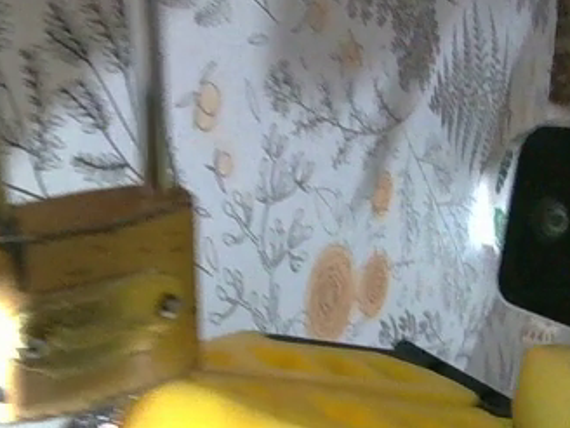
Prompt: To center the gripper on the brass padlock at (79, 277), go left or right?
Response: left

